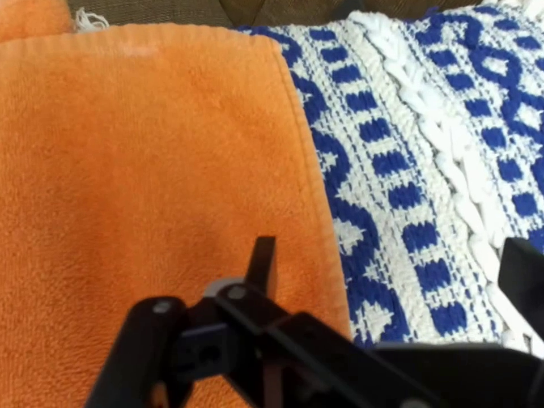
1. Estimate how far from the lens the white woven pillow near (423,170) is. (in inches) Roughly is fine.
9
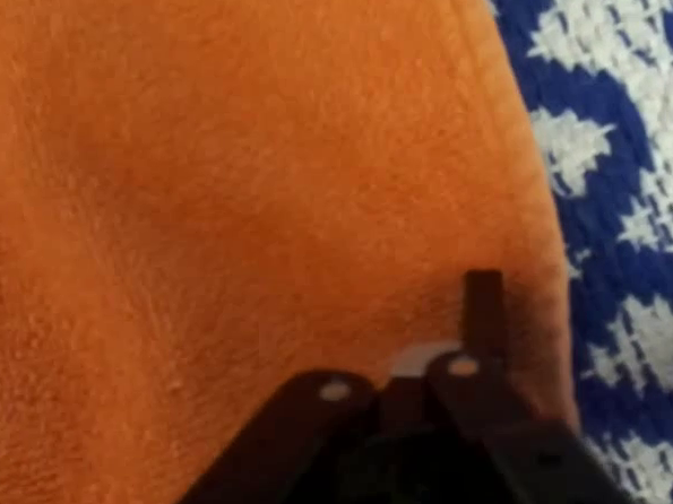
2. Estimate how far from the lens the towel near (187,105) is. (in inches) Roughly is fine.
7
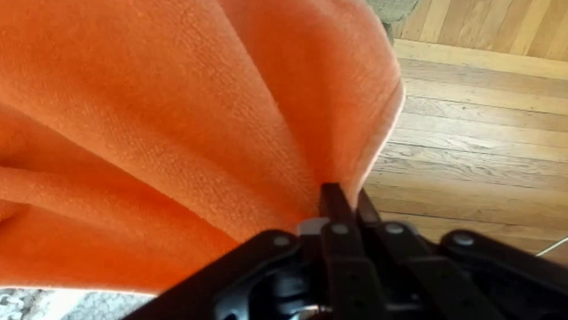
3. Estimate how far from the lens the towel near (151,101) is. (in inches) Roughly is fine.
7
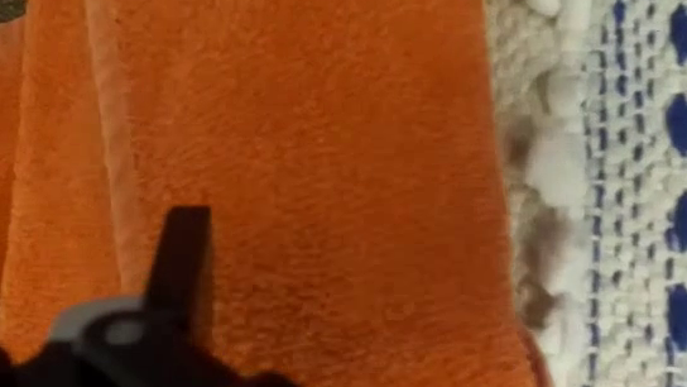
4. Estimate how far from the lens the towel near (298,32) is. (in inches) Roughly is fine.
7
